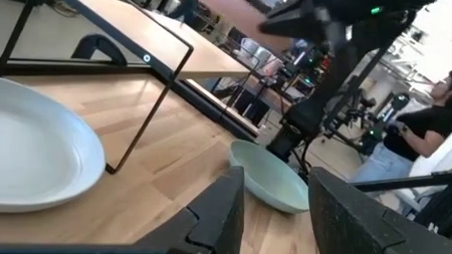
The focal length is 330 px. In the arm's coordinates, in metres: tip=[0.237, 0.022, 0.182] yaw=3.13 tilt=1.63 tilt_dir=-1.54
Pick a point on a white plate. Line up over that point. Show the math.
White plate: pixel (15, 151)
Going straight down, the gripper lands: below the image
Error right in the image ≈ -0.171 m
Error up in the image ≈ 0.210 m
Image right, in the arm's axes = (cos(yaw), sin(yaw)) = (cos(3.13), sin(3.13)) = (-1.000, 0.012)
Image up, in the arm's axes = (-sin(yaw), cos(yaw)) = (-0.012, -1.000)
Move = error right × image right + error up × image up = -0.171 × (-1.000, 0.012) + 0.210 × (-0.012, -1.000) = (0.168, -0.212) m
New position = tip + move = (0.237, 0.022) + (0.168, -0.212) = (0.405, -0.190) m
Distance to move = √(0.168² + (-0.212)²) = 0.270 m
Lined up already (within 0.02 m)? 0.270 ≥ 0.02, so no
